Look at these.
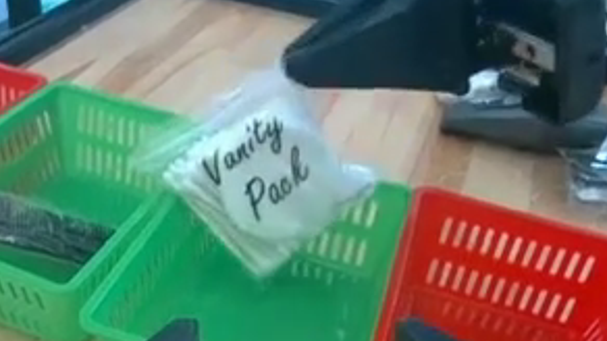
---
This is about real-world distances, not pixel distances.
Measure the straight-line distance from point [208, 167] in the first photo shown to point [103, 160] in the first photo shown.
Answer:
They're about 5.0 inches apart.
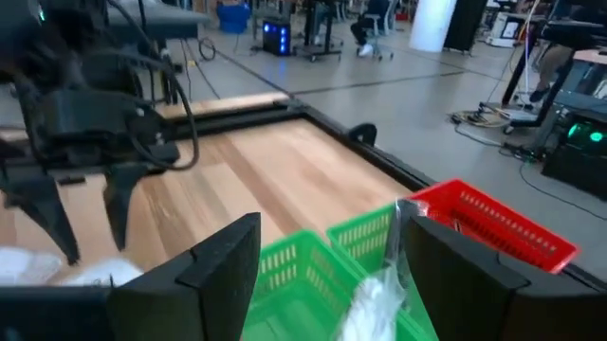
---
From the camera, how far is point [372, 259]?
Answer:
The depth is 14.3 inches.
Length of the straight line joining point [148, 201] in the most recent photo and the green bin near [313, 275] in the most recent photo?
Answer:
Just about 9.9 inches.
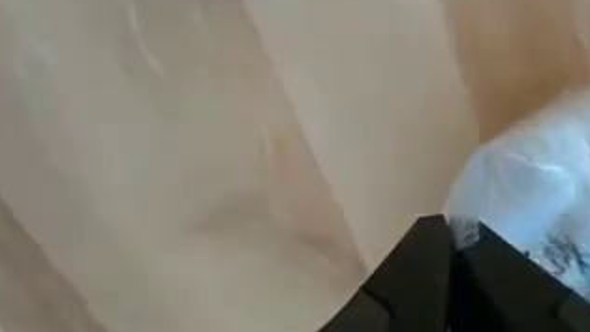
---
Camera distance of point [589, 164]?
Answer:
The depth is 5.5 inches.
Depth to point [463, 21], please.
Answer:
Maybe 5.9 inches.
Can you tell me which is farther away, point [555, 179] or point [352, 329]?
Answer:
Point [555, 179] is the farther one.
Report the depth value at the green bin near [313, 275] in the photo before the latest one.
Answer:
The camera is 12.4 inches from the green bin near [313, 275] in the photo before the latest one.
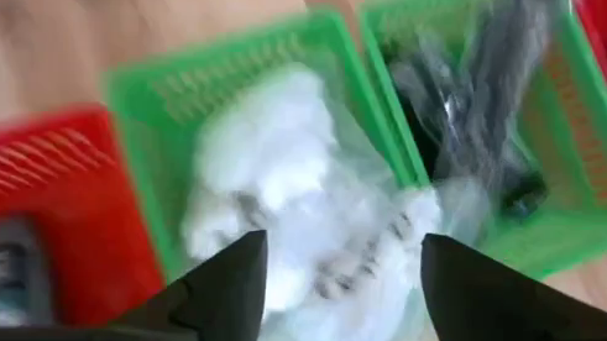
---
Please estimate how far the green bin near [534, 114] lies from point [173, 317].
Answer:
About 9.8 inches apart.
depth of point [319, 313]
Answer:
Its depth is about 5.5 inches.
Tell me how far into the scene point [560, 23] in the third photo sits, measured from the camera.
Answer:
Roughly 6.1 inches from the viewpoint.
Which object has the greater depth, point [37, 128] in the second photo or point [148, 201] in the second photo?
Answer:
Point [148, 201] in the second photo, I'd say.
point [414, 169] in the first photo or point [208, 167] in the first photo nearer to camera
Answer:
Point [208, 167] in the first photo is closest.
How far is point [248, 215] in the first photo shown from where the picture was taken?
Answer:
About 12.1 inches.
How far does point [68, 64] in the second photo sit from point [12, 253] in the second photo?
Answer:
The distance is about 7.6 inches.
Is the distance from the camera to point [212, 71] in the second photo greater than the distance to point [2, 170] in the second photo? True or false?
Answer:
true
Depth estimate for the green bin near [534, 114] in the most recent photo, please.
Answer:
Approximately 9.5 inches.
